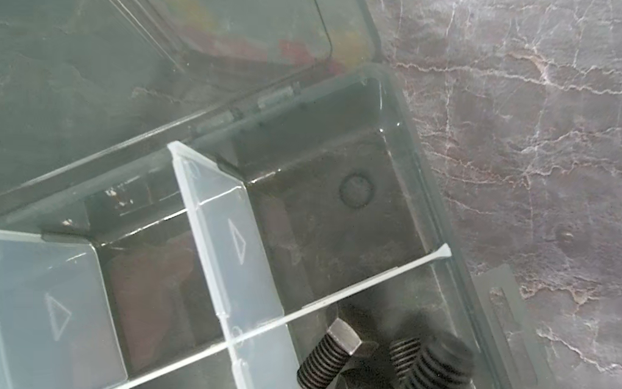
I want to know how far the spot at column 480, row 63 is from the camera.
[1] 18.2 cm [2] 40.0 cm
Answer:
[1]
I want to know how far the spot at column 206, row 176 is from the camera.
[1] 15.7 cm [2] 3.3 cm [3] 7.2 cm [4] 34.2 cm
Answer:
[1]
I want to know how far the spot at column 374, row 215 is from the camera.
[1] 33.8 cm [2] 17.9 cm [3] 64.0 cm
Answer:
[2]
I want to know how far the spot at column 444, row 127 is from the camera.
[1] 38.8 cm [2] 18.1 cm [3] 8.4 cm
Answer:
[2]
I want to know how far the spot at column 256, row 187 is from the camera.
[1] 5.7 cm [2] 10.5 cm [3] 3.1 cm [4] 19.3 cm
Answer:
[4]
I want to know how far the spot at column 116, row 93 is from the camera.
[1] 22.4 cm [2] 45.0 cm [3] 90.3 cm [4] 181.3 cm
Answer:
[1]
